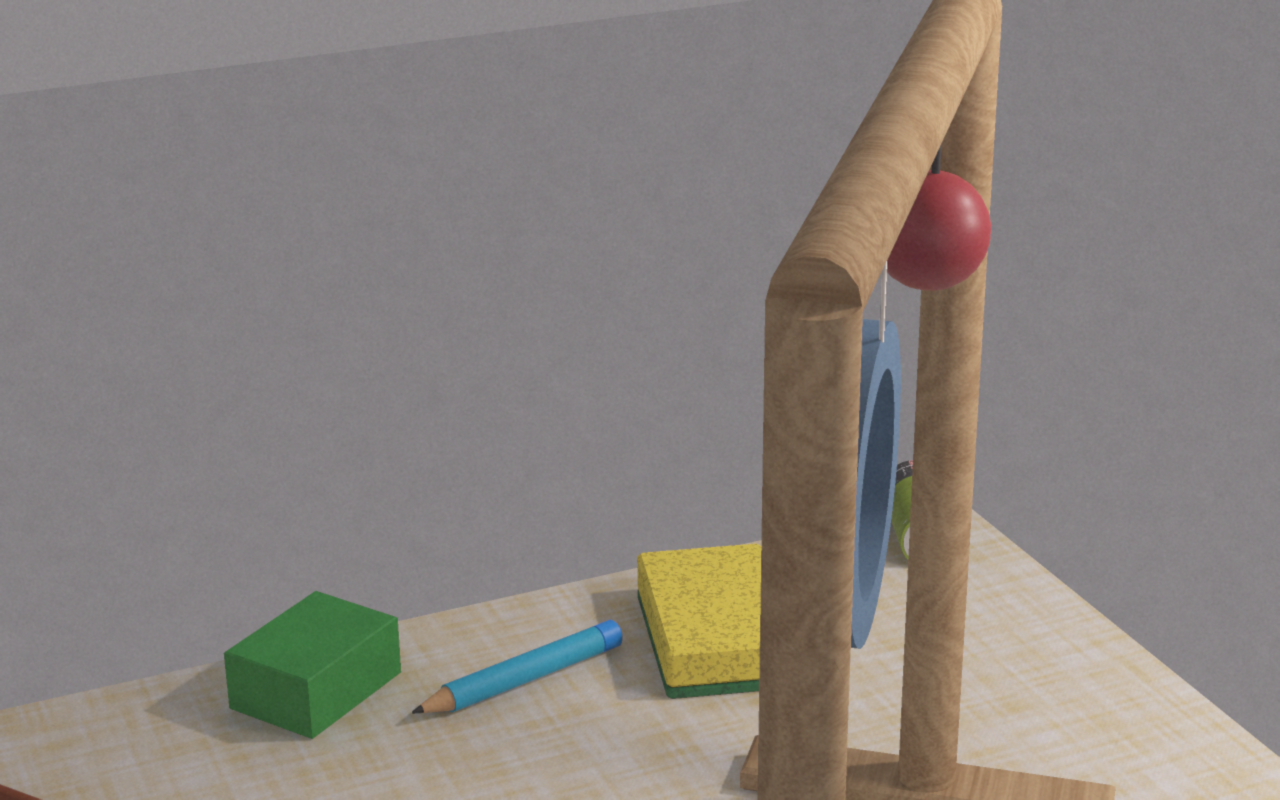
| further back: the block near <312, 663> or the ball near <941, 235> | block |
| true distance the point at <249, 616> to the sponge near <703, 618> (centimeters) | 200 |
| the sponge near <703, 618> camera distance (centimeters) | 107 |
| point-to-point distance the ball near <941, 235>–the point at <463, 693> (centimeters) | 38 |
